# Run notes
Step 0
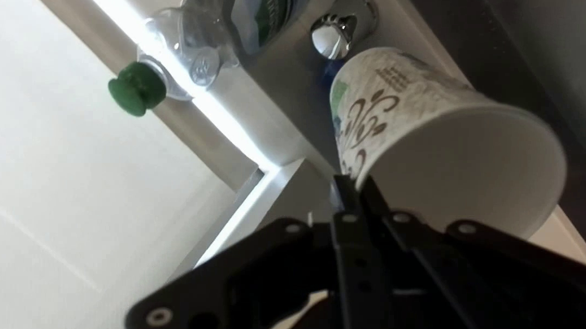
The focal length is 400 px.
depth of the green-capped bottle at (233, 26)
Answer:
27.9 centimeters
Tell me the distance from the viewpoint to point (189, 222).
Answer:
40.8 centimeters
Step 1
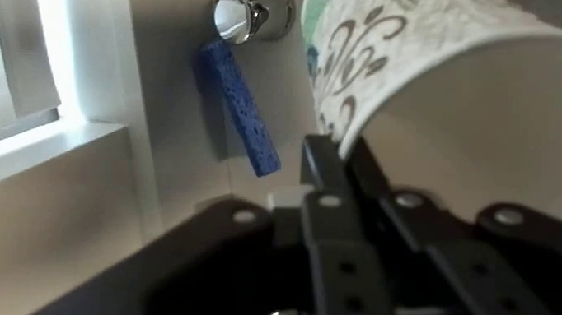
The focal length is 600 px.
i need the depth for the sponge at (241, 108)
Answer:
46.1 centimeters
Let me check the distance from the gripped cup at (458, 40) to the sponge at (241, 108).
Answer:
32.5 centimeters
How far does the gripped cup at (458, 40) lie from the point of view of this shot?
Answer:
14.4 centimeters
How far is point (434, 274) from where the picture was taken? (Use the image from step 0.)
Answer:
9.4 centimeters
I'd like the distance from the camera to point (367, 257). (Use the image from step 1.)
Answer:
10.4 centimeters
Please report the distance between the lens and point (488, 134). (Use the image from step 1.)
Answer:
20.6 centimeters
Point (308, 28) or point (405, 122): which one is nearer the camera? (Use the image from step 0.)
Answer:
point (405, 122)
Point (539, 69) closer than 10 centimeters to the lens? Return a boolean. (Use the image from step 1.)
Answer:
false
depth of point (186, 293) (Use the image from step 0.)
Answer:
9.1 centimeters
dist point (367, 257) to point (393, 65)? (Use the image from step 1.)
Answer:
6.3 centimeters
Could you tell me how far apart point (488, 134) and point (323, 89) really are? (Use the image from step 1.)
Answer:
6.1 centimeters
